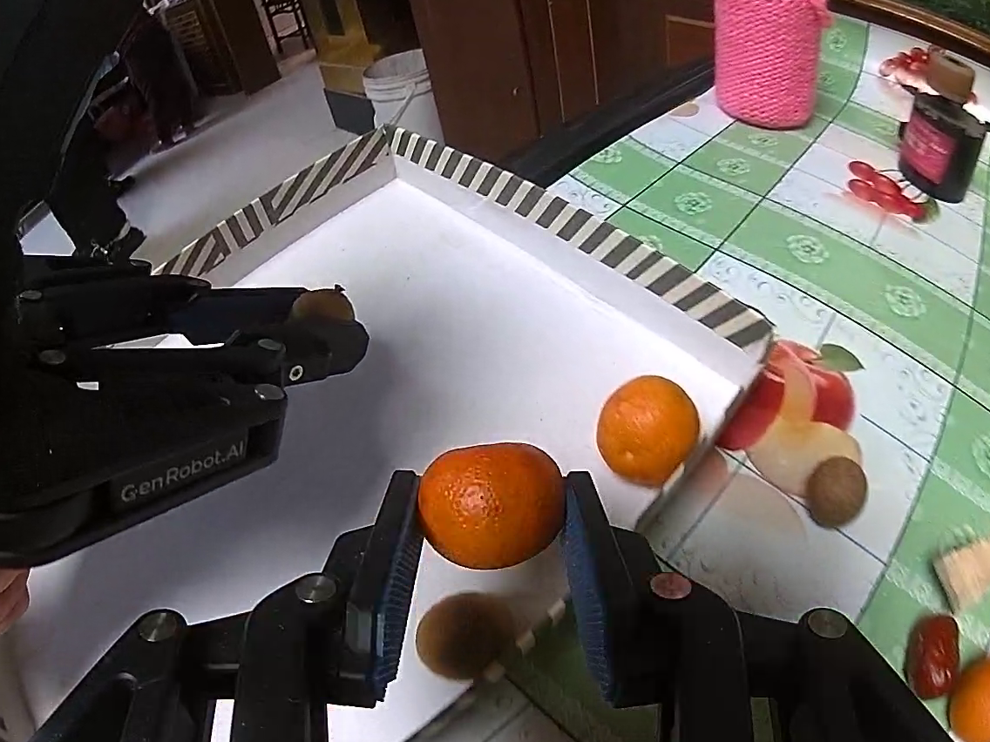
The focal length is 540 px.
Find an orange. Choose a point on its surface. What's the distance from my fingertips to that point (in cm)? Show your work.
Where the fingertips would meet: at (492, 496), depth ≈ 12.9 cm
Orange: at (490, 502), depth ≈ 10.5 cm
Forward = object depth - fingertip depth = 10.5 - 12.9 = -2.4 cm
Right of the fingertips ≈ -0.1 cm
Down from the fingertips ≈ -0.6 cm
Straight-line distance = √(forward² + right² + down²) = √((-2.4)² + (-0.1)² + (-0.6)²) = 2.5 cm
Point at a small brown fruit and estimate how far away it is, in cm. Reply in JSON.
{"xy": [838, 486], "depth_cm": 14.0}
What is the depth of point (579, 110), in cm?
135.0
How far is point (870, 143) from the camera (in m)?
0.29
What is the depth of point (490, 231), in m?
0.25
